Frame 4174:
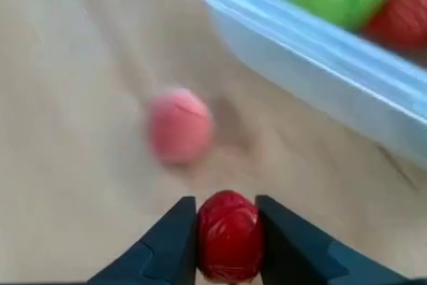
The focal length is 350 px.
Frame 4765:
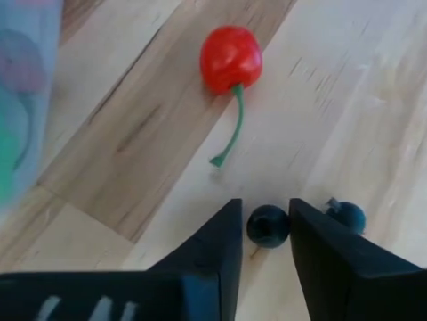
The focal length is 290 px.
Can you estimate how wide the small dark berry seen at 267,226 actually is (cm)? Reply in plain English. About 1.5 cm across.
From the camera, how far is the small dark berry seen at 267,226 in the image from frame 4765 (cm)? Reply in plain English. Roughly 10.1 cm.
